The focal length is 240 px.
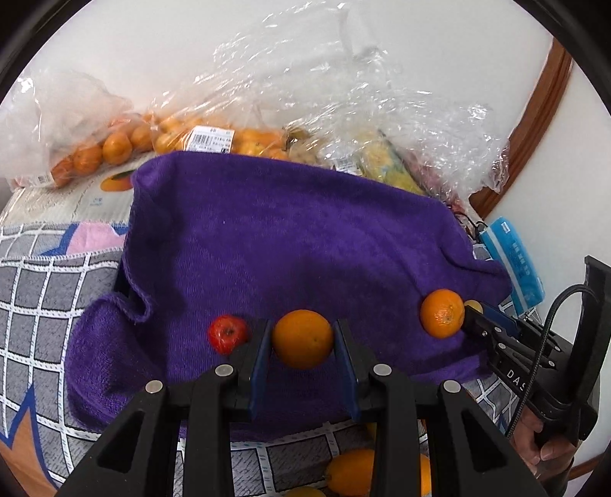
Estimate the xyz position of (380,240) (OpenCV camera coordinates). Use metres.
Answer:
(0.077, -0.009, 0.237)

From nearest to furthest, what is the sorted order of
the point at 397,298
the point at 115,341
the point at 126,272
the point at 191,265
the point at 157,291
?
1. the point at 115,341
2. the point at 126,272
3. the point at 157,291
4. the point at 191,265
5. the point at 397,298

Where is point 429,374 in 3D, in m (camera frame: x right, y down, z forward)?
(0.079, 0.077, 0.119)

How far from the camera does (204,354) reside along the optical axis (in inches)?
4.62

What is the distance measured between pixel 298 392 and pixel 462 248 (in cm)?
24.5

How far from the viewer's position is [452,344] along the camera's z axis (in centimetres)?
17.4

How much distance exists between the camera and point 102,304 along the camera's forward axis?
8.2 centimetres

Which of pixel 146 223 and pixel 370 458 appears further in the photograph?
pixel 146 223

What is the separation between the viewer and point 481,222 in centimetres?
40.2

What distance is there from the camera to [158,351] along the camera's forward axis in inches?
4.16

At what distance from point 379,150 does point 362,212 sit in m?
0.096

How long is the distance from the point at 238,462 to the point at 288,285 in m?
0.123

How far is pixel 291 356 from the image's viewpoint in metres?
0.100

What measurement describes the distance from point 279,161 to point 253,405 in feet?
0.660

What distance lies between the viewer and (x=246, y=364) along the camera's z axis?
7.5cm

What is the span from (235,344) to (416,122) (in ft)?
1.032

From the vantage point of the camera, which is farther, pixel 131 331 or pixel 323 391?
pixel 323 391

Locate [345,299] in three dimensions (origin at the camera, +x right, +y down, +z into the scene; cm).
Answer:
(3.0, 3.8, 17.5)

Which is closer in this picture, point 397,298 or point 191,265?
point 191,265

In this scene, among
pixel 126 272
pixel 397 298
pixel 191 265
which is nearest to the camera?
pixel 126 272

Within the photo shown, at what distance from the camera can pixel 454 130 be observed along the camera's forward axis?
0.739 ft

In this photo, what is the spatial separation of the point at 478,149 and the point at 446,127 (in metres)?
0.051

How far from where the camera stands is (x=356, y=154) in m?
0.268
